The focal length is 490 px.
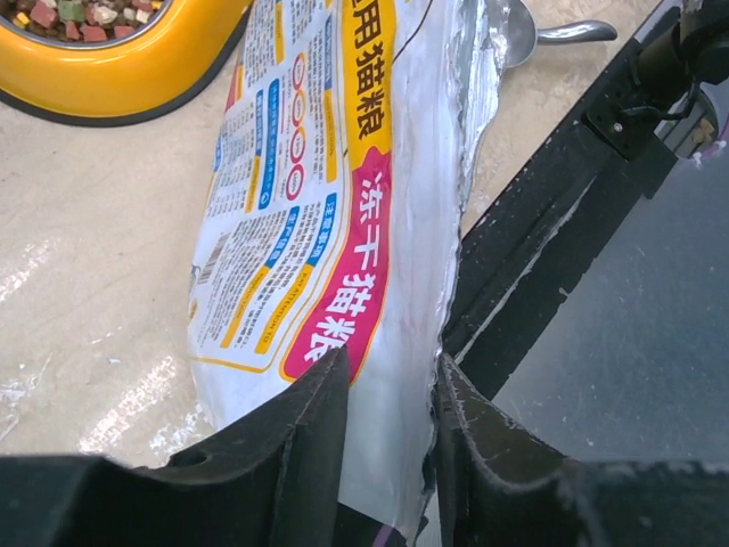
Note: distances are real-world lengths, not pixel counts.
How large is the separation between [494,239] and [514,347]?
3.93 inches

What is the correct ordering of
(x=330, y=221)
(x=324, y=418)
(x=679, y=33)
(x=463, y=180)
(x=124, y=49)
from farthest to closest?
(x=679, y=33) → (x=124, y=49) → (x=330, y=221) → (x=463, y=180) → (x=324, y=418)

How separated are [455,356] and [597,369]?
144 mm

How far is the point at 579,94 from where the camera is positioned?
49.0cm

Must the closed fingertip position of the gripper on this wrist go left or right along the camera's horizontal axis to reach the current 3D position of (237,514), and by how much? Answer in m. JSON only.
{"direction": "left", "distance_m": 0.020}

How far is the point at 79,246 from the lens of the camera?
1.278 ft

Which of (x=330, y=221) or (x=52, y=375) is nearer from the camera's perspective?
(x=330, y=221)

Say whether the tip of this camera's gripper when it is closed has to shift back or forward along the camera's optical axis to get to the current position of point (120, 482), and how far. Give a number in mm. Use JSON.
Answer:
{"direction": "back", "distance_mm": 111}

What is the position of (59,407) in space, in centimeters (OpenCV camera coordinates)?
(-21.7, 9.6, 37.2)

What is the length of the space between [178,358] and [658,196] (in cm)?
48.1

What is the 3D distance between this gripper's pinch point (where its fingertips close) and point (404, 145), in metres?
0.066

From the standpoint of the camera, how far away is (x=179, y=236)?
0.403 metres

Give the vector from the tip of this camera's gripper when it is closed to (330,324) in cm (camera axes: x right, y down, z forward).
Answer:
(-1.9, -0.8, 2.0)

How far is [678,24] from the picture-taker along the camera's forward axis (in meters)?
0.430

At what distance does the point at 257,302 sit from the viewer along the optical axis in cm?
21.2

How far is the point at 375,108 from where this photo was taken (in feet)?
0.561

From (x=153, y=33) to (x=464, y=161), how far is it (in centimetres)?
33.4

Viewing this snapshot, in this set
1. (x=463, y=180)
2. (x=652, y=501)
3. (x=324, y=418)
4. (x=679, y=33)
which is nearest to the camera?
(x=652, y=501)

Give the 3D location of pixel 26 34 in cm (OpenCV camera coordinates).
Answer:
(-23.1, -16.4, 36.2)

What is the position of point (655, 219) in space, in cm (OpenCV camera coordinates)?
(30.1, -5.6, 47.7)

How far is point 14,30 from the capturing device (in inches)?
14.22

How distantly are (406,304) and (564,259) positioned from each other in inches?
13.96

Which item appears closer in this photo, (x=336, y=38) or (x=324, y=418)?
(x=324, y=418)

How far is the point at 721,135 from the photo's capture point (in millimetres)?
505

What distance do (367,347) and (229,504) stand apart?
4.16 inches

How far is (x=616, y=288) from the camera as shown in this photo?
18.00 inches

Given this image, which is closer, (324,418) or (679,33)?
(324,418)
